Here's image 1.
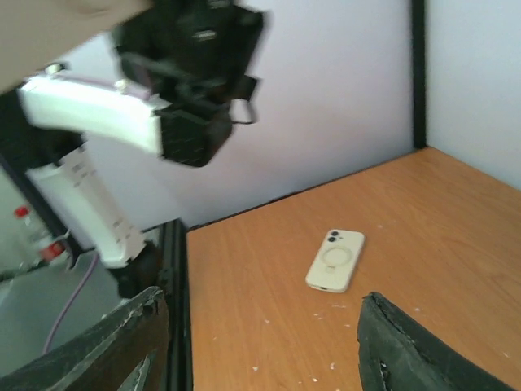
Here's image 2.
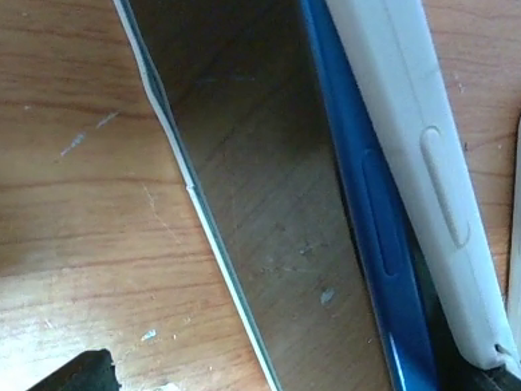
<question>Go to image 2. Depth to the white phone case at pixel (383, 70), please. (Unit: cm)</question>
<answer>5.7</answer>
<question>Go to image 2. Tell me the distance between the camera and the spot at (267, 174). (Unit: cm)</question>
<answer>8.6</answer>
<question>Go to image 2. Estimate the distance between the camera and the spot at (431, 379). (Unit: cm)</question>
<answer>8.2</answer>
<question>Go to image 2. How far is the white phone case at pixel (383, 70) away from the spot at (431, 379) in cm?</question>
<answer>5.1</answer>
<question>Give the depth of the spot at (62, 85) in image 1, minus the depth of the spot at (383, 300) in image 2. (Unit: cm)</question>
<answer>28.4</answer>
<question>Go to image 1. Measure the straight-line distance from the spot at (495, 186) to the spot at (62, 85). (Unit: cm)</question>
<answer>78.7</answer>
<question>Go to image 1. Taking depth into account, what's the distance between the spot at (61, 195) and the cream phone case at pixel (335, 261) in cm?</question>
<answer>46.4</answer>
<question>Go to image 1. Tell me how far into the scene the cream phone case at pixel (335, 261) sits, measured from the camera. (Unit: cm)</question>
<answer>59.1</answer>
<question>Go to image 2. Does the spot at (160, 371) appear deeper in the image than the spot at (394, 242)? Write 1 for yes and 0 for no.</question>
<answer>1</answer>
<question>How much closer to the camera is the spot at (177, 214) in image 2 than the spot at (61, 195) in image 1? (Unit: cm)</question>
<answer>32.6</answer>
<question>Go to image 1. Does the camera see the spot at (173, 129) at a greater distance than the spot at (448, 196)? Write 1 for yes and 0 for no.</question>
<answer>0</answer>
